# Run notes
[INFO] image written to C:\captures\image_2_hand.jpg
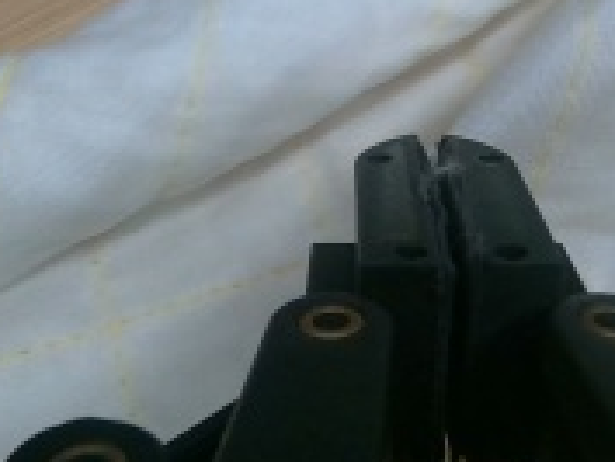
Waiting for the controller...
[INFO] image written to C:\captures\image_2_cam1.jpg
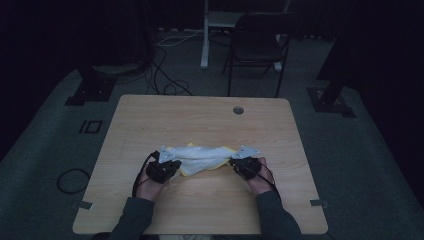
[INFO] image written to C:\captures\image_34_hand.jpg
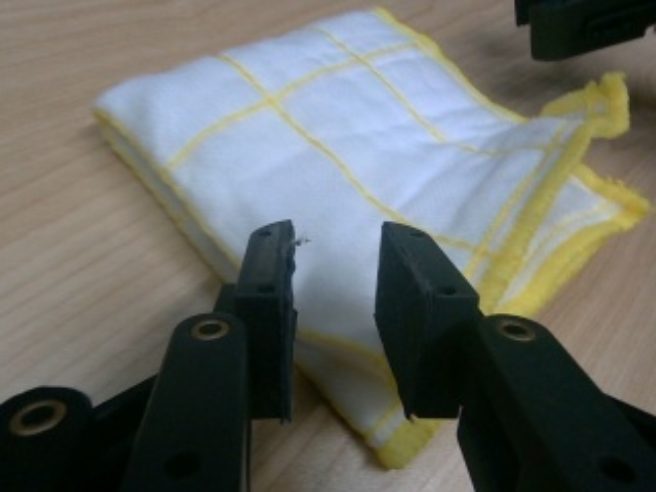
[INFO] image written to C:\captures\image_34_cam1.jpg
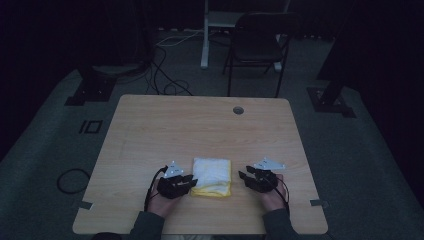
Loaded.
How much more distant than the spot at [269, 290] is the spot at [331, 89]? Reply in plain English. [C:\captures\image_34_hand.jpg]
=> Measured from the camera, the spot at [331, 89] sits behind the spot at [269, 290] by 3 inches.
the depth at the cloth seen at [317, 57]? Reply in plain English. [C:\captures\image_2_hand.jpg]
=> The cloth seen at [317, 57] sits 6 inches from the camera.
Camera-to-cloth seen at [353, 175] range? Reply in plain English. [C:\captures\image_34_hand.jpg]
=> From the lens, the cloth seen at [353, 175] is about 5 inches away.
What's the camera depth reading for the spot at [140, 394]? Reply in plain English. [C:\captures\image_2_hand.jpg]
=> By my estimate, the spot at [140, 394] is 5 inches from the camera.
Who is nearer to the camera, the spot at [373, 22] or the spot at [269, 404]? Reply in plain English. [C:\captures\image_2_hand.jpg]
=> In the comparison between the spot at [373, 22] and the spot at [269, 404], the closer to the camera is the spot at [269, 404].
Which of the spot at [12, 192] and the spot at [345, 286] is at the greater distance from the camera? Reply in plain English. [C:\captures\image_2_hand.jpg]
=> Between the spot at [345, 286] and the spot at [12, 192], the one that lies farther from the camera is the spot at [12, 192].
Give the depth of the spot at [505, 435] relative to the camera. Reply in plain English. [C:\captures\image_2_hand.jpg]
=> The scene depth at the spot at [505, 435] is 3 inches.
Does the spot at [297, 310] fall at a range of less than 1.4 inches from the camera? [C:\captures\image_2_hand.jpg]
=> Nope
